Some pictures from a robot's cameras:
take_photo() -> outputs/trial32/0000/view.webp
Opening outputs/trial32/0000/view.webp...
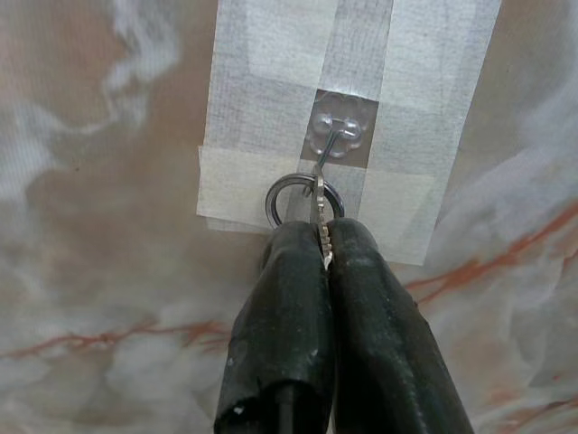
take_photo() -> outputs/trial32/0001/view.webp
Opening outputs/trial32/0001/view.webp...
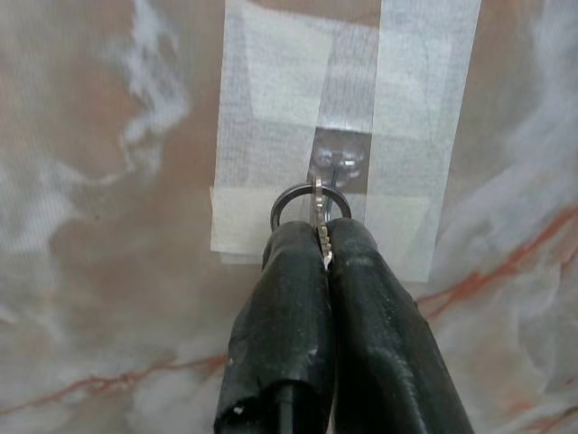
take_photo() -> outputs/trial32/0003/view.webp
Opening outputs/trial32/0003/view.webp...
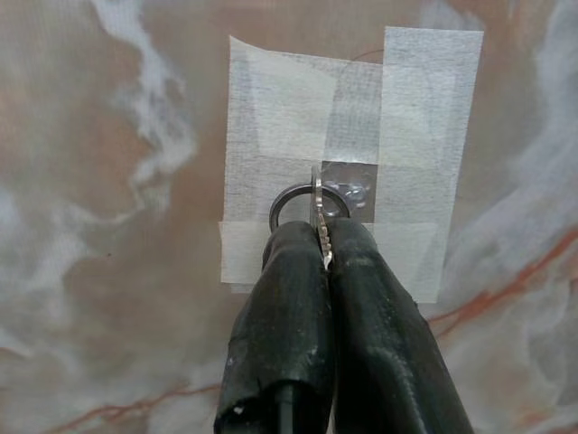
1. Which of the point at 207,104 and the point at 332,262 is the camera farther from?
The point at 207,104
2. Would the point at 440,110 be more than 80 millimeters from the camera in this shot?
Yes
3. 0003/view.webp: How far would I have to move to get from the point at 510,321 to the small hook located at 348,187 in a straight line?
121 millimeters
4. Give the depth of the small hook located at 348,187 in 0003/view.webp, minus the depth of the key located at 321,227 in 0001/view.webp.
28 millimeters
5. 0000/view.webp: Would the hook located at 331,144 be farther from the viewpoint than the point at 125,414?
No
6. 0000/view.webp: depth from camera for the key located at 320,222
110 millimeters
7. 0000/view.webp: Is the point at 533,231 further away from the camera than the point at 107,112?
Yes
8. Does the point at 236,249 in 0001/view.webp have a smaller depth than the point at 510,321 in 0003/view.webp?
Yes
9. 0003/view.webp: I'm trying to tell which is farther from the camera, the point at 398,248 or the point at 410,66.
The point at 398,248
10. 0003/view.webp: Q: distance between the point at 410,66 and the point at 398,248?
71 millimeters
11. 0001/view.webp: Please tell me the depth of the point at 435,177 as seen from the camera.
144 millimeters
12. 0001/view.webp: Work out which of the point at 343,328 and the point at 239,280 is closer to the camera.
The point at 343,328
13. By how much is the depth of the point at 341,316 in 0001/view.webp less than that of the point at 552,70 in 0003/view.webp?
60 millimeters
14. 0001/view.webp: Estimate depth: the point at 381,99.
126 millimeters
